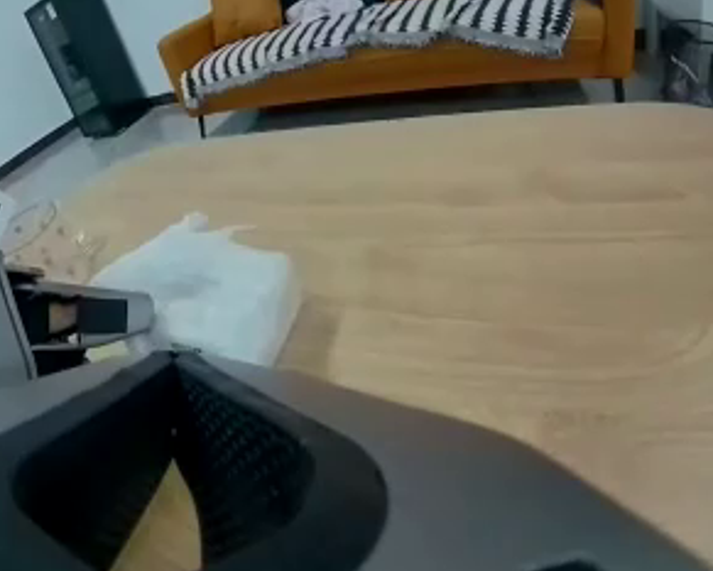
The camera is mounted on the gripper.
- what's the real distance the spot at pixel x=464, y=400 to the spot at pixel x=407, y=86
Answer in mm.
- 1168 mm.
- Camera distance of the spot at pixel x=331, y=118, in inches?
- 58.4 in.
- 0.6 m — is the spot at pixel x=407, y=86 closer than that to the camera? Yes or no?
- No.
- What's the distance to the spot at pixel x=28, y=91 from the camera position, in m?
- 1.794 m.
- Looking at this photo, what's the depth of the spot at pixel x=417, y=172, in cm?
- 37.0 cm.
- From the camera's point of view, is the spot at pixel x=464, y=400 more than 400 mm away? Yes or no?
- No.
